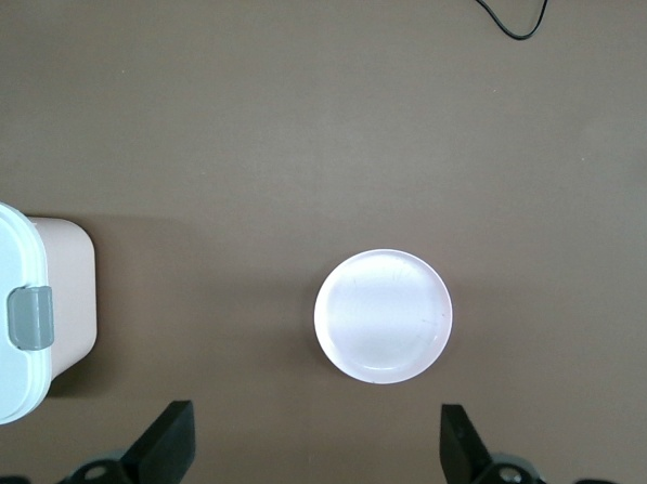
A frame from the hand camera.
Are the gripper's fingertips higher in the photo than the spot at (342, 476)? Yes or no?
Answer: yes
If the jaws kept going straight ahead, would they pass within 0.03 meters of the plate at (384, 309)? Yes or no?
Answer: no
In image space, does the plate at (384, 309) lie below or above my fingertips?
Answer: above
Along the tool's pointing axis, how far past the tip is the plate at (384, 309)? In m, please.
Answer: 0.409 meters
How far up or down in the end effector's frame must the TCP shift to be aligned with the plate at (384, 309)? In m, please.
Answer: 0.053 meters down
